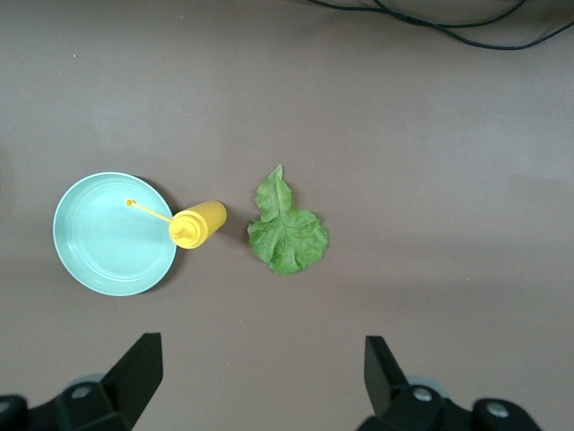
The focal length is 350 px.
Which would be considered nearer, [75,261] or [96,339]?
[75,261]

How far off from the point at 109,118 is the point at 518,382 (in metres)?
0.81

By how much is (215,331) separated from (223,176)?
0.26 m

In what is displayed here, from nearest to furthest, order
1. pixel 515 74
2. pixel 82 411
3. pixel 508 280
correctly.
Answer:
pixel 82 411 → pixel 515 74 → pixel 508 280

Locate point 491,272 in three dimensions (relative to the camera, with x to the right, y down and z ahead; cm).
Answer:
(33.0, 9.0, 56.3)

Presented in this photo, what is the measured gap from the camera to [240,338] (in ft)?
1.93

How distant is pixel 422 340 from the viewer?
58.0 cm

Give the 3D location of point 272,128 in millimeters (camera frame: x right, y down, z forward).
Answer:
(-26, -137, 541)

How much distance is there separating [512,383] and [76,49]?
896 mm

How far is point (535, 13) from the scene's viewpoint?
511 millimetres

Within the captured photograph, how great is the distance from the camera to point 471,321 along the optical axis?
0.57m

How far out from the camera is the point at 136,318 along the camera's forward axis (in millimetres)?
586

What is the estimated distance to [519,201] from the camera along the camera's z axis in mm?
547

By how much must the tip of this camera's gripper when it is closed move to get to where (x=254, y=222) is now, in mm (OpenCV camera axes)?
(-45, -52, 392)

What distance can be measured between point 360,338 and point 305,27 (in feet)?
1.65

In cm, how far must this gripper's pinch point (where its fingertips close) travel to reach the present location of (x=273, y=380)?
48.6

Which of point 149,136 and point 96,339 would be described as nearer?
point 149,136

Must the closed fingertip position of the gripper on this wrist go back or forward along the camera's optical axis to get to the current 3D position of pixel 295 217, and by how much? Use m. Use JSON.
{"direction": "forward", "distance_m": 0.381}

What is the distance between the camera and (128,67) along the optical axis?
0.53m

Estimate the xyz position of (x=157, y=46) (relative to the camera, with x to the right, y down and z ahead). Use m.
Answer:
(-0.202, -0.262, 0.529)

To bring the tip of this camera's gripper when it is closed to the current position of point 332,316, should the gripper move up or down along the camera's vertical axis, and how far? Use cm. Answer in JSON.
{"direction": "down", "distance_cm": 10.6}

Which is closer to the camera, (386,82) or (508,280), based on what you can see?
(386,82)

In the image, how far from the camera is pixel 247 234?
56.3 cm

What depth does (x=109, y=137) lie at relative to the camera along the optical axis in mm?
549

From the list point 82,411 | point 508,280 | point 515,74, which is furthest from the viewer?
point 508,280

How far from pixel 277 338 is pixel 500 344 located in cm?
37.4

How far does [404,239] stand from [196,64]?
42.6cm
